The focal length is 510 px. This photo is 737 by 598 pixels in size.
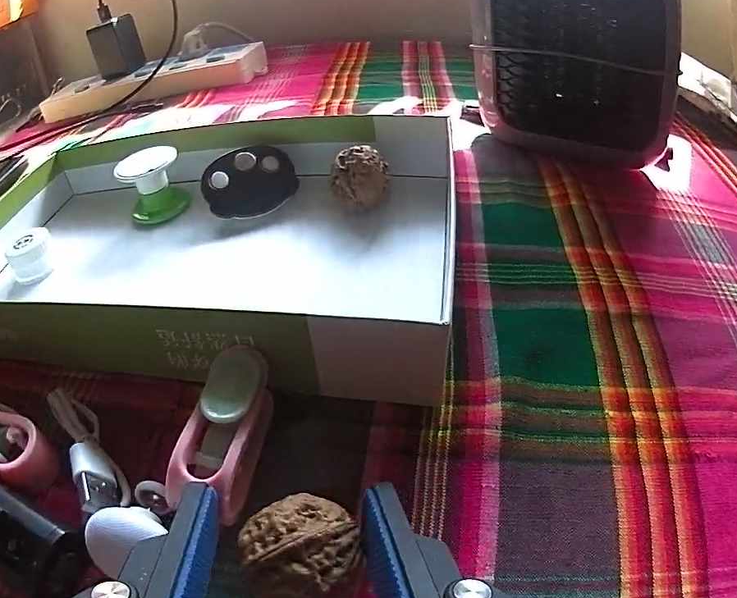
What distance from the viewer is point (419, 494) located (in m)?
0.131

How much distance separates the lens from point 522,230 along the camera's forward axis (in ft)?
0.727

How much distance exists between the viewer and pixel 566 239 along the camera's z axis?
0.215 m

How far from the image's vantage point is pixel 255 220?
0.774 ft

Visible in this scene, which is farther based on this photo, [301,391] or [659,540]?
[301,391]

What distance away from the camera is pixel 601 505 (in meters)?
0.124

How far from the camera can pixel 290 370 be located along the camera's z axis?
14.7 centimetres

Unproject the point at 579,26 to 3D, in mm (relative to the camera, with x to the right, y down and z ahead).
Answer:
(112, -141, 216)

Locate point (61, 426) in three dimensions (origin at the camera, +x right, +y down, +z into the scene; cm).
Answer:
(-10.9, 4.4, 15.2)

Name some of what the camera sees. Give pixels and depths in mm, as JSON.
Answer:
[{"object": "power strip", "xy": [163, 84], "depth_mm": 430}, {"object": "small heater", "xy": [576, 50], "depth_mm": 225}, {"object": "pink clip", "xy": [227, 431], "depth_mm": 127}]

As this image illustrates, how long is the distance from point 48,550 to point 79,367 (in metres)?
0.084

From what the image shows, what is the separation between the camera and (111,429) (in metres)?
0.151

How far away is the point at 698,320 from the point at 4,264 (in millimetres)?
344

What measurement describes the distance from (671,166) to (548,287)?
0.574 feet

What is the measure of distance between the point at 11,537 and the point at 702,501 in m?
0.200

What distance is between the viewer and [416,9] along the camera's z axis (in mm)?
512

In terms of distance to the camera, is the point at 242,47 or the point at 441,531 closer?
the point at 441,531

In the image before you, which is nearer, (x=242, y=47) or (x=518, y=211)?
(x=518, y=211)
